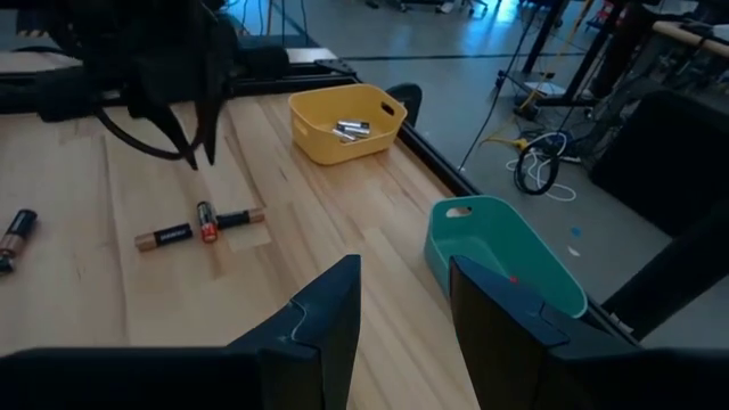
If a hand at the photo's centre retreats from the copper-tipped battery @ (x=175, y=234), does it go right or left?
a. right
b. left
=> a.
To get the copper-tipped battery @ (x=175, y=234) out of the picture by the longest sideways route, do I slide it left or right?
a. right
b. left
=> a.
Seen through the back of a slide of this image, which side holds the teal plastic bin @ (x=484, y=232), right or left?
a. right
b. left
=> b.
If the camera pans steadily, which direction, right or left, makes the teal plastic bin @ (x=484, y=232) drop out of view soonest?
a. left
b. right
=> a.
